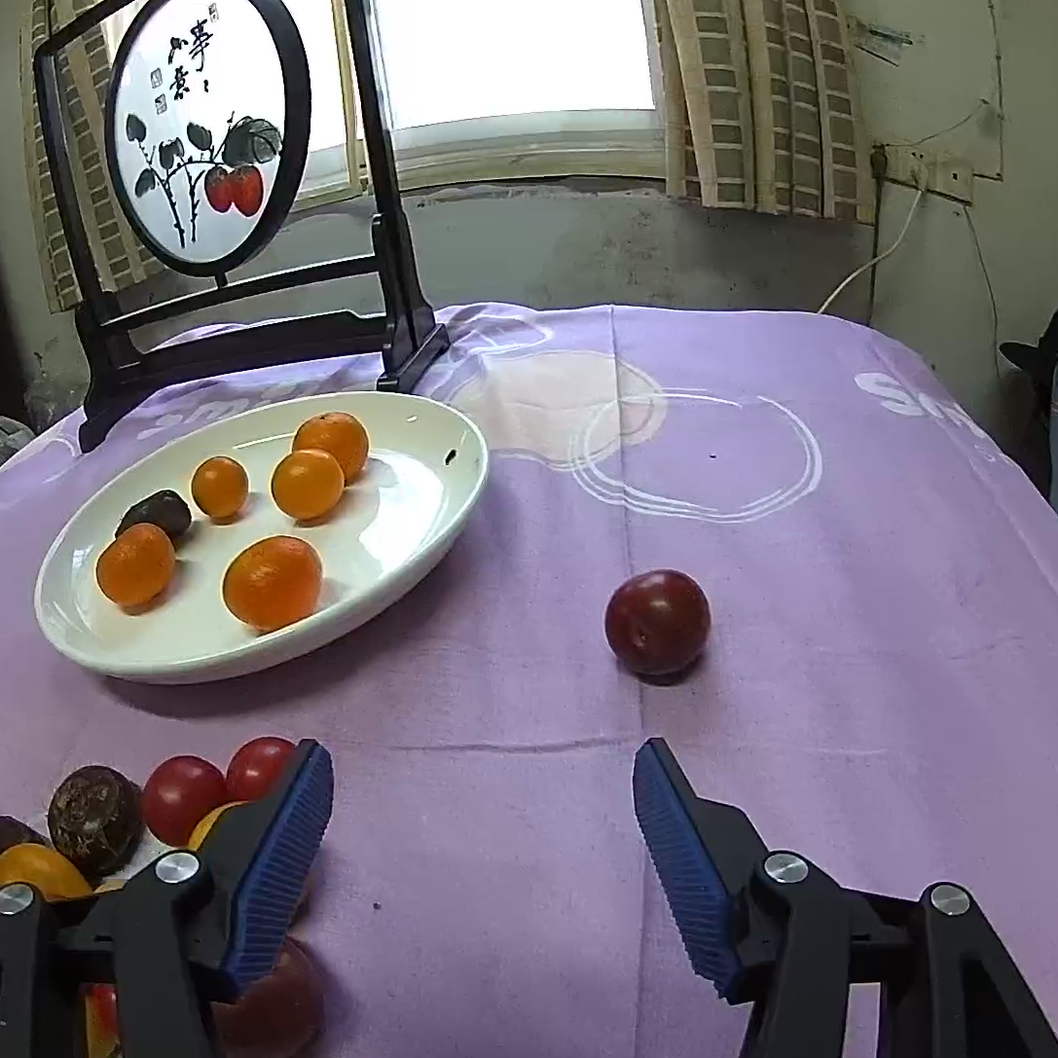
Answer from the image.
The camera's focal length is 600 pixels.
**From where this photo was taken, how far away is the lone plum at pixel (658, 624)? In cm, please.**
20.0 cm.

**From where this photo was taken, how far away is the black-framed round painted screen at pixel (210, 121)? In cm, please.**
32.9 cm.

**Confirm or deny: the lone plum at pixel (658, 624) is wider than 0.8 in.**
Yes.

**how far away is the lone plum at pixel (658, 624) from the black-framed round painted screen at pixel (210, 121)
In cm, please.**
49.8 cm.

